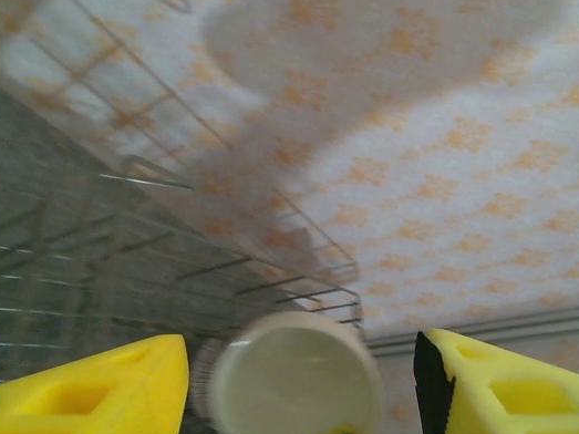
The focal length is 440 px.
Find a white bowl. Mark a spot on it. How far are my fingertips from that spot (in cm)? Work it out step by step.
Where the fingertips would meet: at (302, 353), depth ≈ 9.4 cm
White bowl: at (296, 379), depth ≈ 32.9 cm
Forward = object depth - fingertip depth = 32.9 - 9.4 = 23.5 cm
Right of the fingertips ≈ -0.2 cm
Down from the fingertips ≈ 10.7 cm
Total distance = √(forward² + right² + down²) = √(23.5² + (-0.2)² + 10.7²) = 25.8 cm
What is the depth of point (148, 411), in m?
0.072
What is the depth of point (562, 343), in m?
0.755
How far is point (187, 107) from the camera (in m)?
0.485
